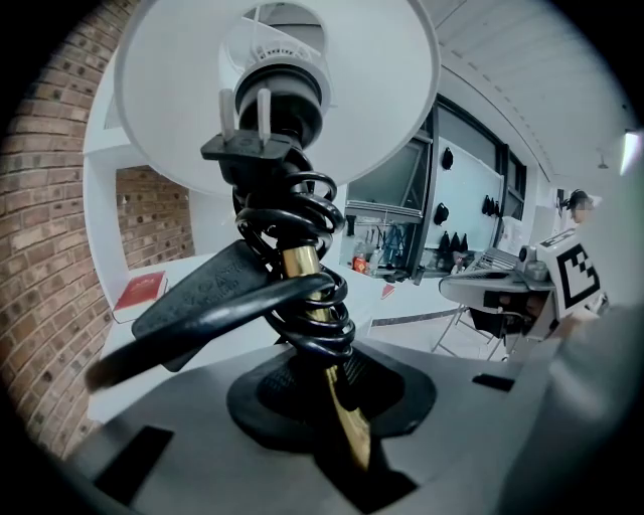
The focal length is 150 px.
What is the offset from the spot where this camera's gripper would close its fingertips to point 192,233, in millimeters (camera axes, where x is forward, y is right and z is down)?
(833, -1017, -254)

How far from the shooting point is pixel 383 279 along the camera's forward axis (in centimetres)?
153.1

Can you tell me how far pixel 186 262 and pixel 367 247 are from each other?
1.485m

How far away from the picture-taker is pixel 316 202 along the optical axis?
0.255 ft

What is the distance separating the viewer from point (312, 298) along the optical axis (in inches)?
3.14

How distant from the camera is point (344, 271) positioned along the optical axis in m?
0.782

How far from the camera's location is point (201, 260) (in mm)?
591

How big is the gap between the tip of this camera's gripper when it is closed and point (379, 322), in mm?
1503

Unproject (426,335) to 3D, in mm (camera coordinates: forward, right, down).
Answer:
(1260, 1012, 755)

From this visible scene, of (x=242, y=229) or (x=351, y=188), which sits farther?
(x=351, y=188)

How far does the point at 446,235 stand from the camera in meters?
1.517

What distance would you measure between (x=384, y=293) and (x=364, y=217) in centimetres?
74.3

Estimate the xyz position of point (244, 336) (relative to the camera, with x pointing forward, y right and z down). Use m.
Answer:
(0.338, -0.205, 0.196)

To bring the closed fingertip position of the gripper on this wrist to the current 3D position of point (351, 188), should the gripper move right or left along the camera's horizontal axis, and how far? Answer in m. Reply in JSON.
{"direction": "right", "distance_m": 0.228}

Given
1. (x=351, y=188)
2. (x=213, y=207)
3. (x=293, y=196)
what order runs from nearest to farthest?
(x=293, y=196) < (x=213, y=207) < (x=351, y=188)

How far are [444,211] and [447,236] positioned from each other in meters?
0.340

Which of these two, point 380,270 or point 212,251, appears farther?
point 380,270

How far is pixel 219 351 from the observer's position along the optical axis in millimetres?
281

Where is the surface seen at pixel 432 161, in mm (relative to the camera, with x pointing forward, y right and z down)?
(1142, 1045, -960)

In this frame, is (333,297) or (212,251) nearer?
(333,297)

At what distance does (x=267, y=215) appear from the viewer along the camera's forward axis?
7.4 centimetres

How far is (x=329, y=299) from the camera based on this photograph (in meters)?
0.083

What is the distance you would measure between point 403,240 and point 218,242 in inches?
70.52

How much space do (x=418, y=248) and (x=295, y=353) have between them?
1723 mm

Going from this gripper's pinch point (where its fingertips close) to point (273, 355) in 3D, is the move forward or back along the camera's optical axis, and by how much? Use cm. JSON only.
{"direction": "back", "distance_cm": 3.2}

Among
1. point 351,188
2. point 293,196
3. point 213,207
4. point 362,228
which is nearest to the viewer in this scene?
point 293,196

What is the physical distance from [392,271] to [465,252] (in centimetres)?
114.0
